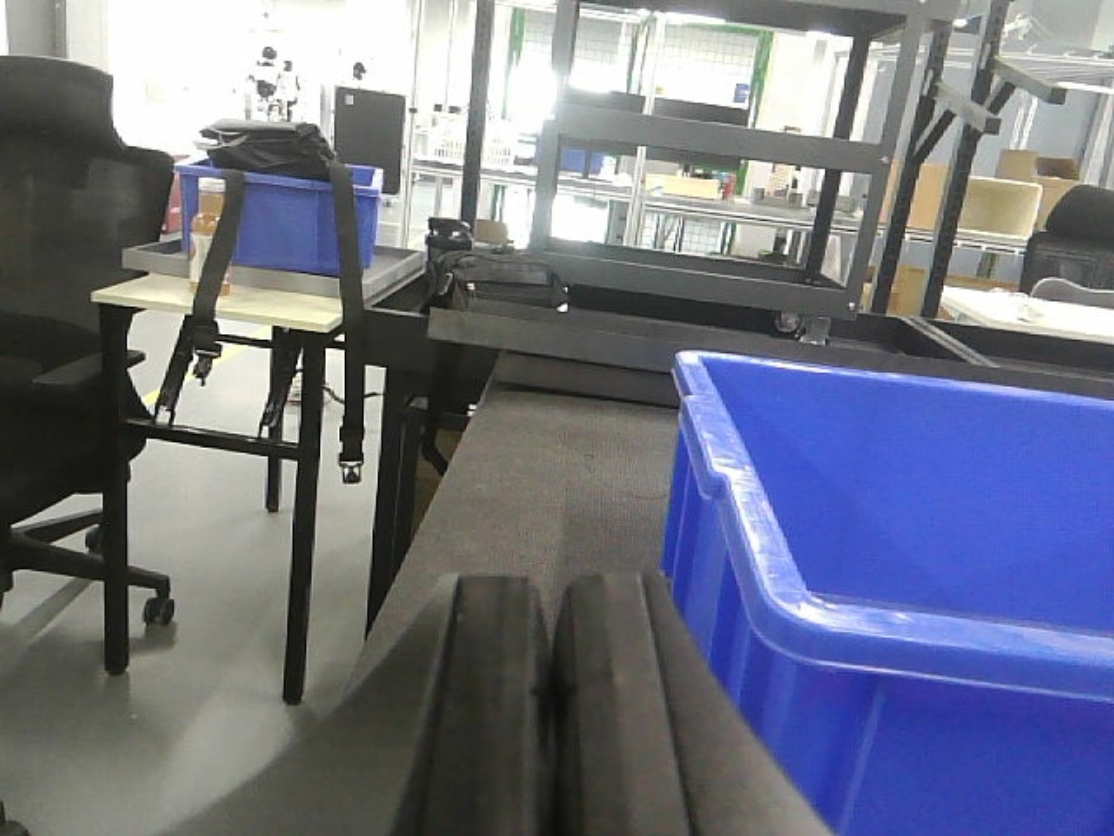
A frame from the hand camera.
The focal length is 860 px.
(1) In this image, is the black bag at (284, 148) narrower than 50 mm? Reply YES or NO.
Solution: NO
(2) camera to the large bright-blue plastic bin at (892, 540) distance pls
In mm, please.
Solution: That's 593 mm.
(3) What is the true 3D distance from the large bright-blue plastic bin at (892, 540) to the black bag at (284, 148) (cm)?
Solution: It comes to 118.7 cm.
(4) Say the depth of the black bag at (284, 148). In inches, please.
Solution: Roughly 57.0 in from the viewpoint.
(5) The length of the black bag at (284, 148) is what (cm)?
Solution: Estimated 20.9 cm.
